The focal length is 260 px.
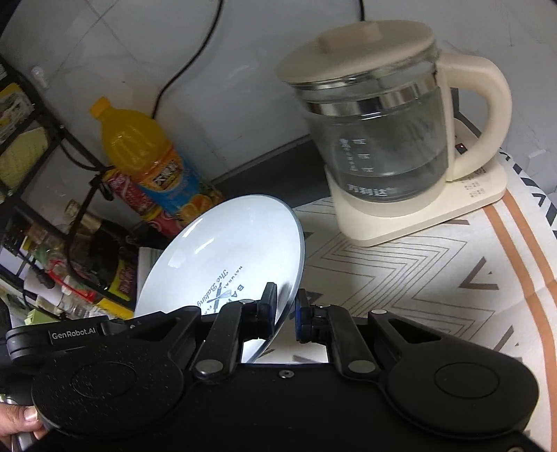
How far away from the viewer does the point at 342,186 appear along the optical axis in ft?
0.915

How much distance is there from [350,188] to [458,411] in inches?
9.51

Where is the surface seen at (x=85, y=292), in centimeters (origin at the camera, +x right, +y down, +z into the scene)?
(-32.4, 10.3, 31.5)

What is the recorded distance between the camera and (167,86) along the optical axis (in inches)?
11.23

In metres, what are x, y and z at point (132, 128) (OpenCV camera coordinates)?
(-0.192, -0.125, 0.265)

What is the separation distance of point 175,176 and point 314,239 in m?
0.205

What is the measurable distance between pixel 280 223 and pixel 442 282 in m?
0.181

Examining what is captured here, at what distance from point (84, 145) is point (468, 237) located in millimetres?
571

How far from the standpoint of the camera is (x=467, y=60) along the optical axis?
0.443ft

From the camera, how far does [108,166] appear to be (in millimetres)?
326

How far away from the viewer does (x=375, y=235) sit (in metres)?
0.270

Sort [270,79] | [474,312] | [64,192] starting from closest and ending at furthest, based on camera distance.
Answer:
1. [474,312]
2. [270,79]
3. [64,192]

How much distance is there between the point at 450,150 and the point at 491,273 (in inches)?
5.26

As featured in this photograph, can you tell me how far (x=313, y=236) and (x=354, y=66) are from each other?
0.721 ft

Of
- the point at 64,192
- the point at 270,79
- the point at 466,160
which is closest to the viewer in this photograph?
the point at 466,160

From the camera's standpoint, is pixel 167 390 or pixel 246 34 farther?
pixel 246 34

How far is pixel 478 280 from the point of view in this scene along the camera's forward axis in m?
0.208

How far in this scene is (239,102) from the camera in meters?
0.337

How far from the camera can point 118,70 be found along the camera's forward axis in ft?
0.838

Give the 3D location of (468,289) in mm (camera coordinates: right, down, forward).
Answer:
(183, 60, 208)

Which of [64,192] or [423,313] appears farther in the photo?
[64,192]

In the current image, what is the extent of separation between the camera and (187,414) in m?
0.039

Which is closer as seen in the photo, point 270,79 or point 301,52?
point 301,52
